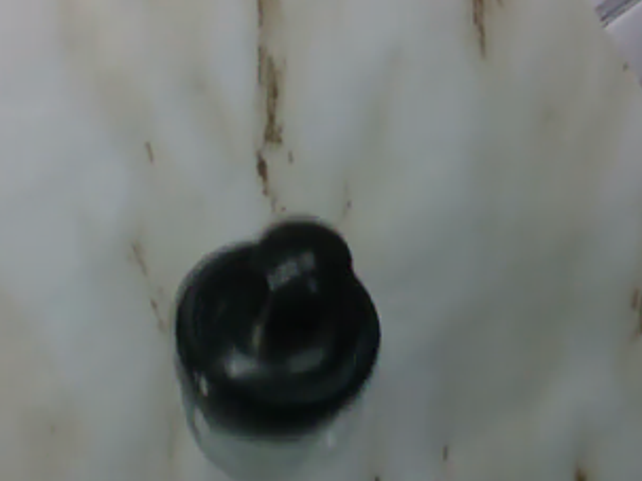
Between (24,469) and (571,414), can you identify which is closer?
(24,469)

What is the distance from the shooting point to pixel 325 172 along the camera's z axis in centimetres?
43.1

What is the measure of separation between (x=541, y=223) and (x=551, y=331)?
5.3cm

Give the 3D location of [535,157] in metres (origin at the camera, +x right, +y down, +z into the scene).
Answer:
(0.098, -0.038, 0.443)

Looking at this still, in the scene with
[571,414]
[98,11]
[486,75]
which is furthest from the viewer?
[571,414]

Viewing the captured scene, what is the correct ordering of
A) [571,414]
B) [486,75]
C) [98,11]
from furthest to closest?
[571,414]
[486,75]
[98,11]

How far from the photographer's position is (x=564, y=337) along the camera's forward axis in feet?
1.517

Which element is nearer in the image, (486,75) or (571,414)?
(486,75)

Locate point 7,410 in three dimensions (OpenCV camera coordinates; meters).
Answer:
(-0.142, 0.077, 0.430)

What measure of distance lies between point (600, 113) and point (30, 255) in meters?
0.265

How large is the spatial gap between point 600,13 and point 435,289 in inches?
5.69

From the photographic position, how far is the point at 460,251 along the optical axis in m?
0.447

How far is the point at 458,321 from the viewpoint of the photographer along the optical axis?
17.84 inches

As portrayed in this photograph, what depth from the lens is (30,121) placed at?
1.339ft

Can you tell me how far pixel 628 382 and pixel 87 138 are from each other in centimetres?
28.1

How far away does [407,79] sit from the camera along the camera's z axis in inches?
16.83

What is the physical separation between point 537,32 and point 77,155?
211 millimetres

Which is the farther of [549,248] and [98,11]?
[549,248]

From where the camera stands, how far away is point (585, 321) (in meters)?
0.462

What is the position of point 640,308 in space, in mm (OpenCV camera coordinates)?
(153, 32, 465)

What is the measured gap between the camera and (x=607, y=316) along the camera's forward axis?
46.3cm

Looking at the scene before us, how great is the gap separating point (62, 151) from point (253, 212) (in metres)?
0.088

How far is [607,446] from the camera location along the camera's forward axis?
0.477 meters
